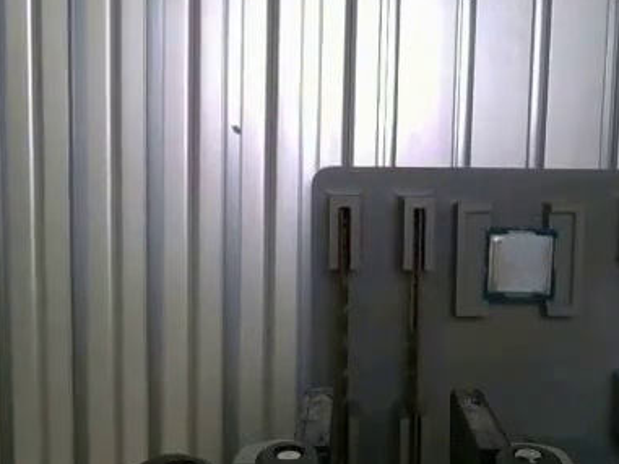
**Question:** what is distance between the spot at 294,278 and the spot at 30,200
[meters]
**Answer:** About 0.142 m apart.

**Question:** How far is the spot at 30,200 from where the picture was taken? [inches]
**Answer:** It's 13.3 in away.

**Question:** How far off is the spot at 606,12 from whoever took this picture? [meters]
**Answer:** Roughly 0.321 m from the viewpoint.

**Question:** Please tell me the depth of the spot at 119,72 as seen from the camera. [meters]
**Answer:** Estimated at 0.332 m.

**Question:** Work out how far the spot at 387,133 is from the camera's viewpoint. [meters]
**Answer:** It's about 0.330 m away.

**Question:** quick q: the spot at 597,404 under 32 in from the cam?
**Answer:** Yes

